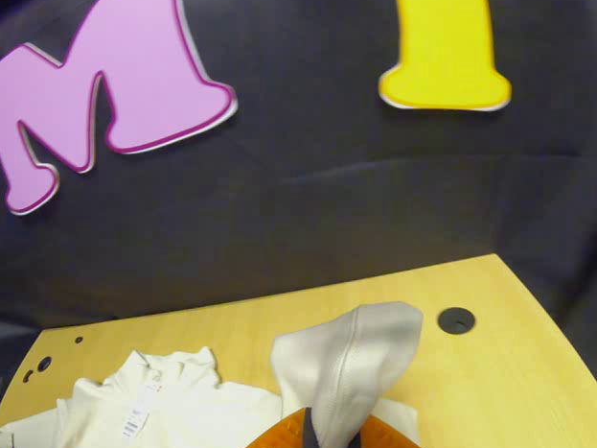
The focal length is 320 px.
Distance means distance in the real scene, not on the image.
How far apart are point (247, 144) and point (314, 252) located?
0.661 feet

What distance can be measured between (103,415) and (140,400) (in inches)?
3.16

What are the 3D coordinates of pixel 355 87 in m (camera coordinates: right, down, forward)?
(0.056, -0.169, 0.299)

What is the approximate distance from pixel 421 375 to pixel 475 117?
1.165 feet

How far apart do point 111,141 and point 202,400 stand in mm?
376

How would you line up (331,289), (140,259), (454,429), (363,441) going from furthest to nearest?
(331,289)
(140,259)
(454,429)
(363,441)

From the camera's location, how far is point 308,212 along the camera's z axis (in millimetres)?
398

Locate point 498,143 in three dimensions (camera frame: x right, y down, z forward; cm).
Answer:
(25.5, -13.4, 33.3)

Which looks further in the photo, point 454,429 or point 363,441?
point 454,429

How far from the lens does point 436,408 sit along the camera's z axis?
0.236 m

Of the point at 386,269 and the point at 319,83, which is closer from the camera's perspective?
the point at 319,83

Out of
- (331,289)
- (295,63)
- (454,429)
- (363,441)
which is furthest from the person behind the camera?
(331,289)

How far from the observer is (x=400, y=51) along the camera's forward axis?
0.883 feet

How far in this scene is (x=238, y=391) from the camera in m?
0.320

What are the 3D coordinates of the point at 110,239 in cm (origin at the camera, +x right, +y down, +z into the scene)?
(-27.6, 1.2, 39.3)

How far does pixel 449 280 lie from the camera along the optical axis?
0.427m

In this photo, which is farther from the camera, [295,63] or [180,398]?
[180,398]

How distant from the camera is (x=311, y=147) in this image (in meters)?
0.342

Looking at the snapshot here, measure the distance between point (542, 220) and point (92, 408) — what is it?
32.11 inches

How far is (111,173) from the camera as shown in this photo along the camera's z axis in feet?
1.086

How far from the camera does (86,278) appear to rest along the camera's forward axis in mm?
441

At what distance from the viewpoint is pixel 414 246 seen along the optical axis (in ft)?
1.451

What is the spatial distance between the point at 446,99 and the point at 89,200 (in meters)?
0.462
